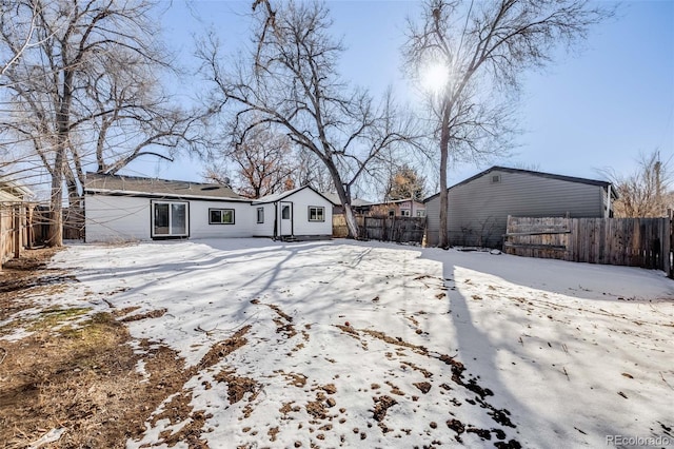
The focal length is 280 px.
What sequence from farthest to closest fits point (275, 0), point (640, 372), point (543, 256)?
point (543, 256) → point (275, 0) → point (640, 372)

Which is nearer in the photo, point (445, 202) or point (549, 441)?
point (549, 441)

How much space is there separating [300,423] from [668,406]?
251 centimetres

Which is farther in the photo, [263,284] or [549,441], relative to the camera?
[263,284]

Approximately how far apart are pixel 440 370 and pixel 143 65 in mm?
8374

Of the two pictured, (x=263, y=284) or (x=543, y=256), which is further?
(x=543, y=256)

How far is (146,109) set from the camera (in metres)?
7.93

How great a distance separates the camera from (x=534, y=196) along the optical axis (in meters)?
12.5

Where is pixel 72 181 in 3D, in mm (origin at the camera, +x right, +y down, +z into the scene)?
(-2825, -455, 2955)

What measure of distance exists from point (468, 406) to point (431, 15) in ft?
49.3

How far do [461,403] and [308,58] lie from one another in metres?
17.3

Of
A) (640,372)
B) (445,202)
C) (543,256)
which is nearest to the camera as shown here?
(640,372)

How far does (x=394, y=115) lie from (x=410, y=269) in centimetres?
1165

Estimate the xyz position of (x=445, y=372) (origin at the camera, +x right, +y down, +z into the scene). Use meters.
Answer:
(0.90, 1.22, 2.28)

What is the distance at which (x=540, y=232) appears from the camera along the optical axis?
31.7 feet

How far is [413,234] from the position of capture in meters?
15.6

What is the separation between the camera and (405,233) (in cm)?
1578

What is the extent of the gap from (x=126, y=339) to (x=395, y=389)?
2.66 metres

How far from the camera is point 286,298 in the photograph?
4.32 metres

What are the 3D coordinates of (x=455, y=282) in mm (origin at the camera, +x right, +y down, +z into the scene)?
(2414, 1191, 5645)

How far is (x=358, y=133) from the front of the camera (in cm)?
1680

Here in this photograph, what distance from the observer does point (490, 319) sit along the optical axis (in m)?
3.55

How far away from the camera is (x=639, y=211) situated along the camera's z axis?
15539mm
